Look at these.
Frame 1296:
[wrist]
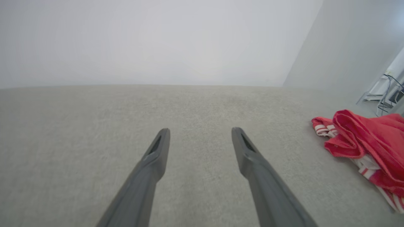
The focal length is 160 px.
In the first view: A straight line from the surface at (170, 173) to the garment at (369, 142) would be 281 mm long.
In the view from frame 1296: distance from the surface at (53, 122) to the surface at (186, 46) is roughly 397 mm
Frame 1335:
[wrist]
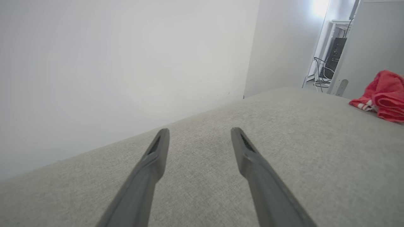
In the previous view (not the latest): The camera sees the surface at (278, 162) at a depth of 211 mm.
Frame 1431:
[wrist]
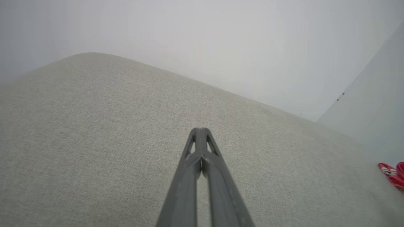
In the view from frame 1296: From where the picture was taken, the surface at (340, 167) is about 224 mm away.
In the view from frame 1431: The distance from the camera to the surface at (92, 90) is 291 mm.
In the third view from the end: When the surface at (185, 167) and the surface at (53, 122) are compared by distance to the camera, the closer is the surface at (185, 167).
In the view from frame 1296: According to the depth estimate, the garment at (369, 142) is 212 mm from the camera.
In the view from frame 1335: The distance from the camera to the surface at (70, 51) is 263 mm.
